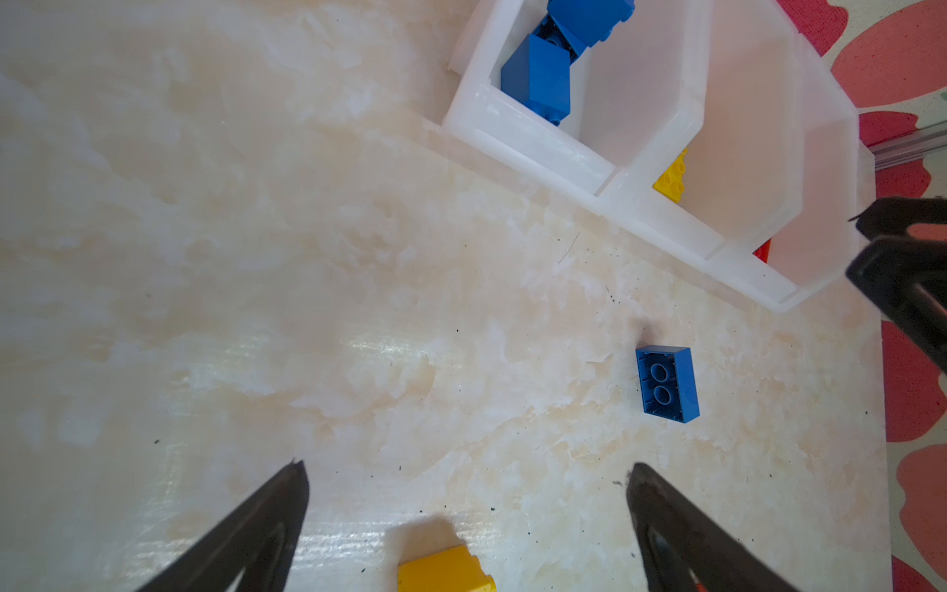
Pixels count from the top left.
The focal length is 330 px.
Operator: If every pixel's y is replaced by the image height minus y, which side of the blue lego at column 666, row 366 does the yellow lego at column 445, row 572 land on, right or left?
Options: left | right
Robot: left
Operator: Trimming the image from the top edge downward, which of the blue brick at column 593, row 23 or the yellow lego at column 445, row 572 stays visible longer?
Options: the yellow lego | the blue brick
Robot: the yellow lego
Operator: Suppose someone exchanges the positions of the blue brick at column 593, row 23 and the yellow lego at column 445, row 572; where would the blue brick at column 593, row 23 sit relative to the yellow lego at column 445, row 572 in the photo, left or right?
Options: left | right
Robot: left
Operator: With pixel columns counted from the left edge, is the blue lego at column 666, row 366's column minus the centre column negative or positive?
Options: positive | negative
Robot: positive
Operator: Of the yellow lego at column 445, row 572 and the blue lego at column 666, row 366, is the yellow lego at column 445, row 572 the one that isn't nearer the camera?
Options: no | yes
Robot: no
